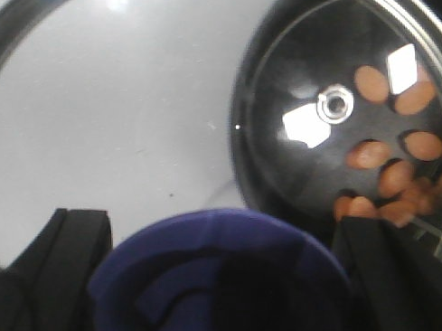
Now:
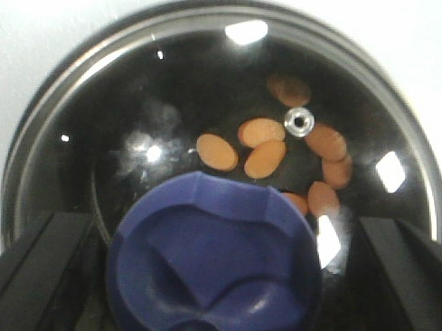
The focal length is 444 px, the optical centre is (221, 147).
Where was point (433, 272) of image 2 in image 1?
on the gripper
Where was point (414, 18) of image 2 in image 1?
out of view
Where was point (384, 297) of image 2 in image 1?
on the gripper
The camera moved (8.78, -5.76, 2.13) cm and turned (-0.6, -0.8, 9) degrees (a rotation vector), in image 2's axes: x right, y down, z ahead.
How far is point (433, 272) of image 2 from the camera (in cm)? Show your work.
Match in image 1: it moves with the camera, so can't triangulate
Depth by eye ≈ 8.9 cm
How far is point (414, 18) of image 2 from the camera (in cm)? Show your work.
Match in image 1: out of view, so can't triangulate
Depth by eye ≈ 23.7 cm
